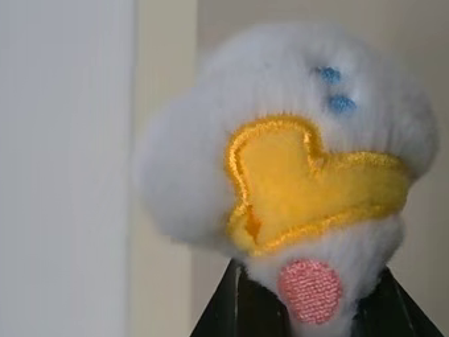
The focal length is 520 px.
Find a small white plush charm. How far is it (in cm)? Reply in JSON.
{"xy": [289, 148], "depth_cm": 7.0}
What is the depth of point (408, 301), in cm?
7.3
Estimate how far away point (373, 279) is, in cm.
7.2
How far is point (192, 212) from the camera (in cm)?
7.5
